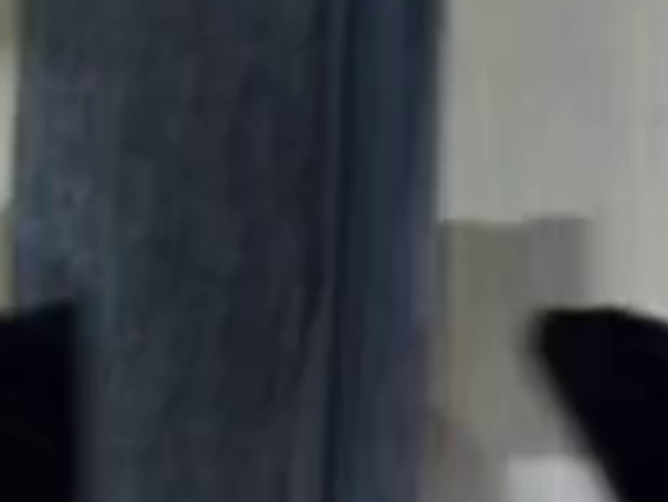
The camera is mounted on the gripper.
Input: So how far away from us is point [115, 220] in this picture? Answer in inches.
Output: About 9 in.
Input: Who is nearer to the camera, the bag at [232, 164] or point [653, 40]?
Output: The bag at [232, 164].
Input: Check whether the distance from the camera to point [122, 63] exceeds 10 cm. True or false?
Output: True.
